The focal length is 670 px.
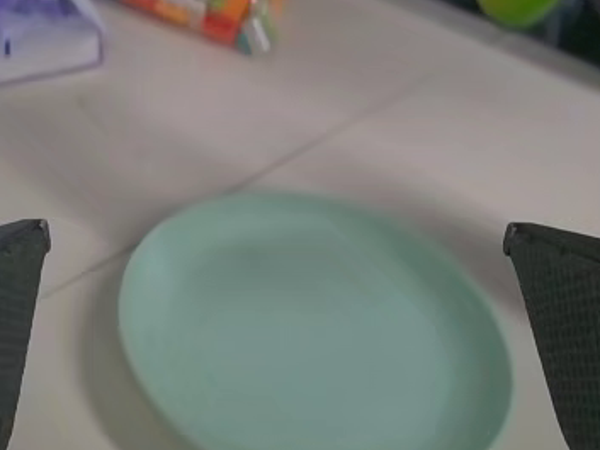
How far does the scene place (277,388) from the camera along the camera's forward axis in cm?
32.2

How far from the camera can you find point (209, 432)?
11.39 inches

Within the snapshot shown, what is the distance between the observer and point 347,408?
32.3 centimetres

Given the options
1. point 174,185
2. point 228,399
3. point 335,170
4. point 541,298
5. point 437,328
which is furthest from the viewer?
point 335,170

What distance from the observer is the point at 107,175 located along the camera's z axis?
42.8 cm

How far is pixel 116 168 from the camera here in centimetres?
43.5

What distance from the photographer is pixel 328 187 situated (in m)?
0.473

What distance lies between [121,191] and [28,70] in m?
0.155

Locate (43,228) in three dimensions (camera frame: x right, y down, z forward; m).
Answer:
(-0.040, 0.001, 0.101)

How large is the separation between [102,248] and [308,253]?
0.120m

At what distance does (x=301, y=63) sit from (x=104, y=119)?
8.31 inches

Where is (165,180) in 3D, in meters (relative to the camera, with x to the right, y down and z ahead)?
(-0.088, -0.029, 0.437)

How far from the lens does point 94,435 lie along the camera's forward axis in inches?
11.10

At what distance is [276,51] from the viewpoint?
62.6cm

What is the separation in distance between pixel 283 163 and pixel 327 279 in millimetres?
123

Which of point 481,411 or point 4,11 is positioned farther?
point 4,11

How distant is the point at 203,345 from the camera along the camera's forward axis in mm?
329

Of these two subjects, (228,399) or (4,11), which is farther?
(4,11)

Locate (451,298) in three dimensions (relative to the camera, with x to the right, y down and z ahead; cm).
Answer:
(8.3, 4.1, 38.9)

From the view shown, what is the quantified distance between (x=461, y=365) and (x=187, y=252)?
0.155 metres

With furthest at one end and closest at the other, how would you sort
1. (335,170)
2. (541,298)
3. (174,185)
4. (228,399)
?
(335,170) > (174,185) > (228,399) > (541,298)

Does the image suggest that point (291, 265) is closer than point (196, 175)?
Yes

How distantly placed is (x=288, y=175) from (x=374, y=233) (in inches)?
3.39
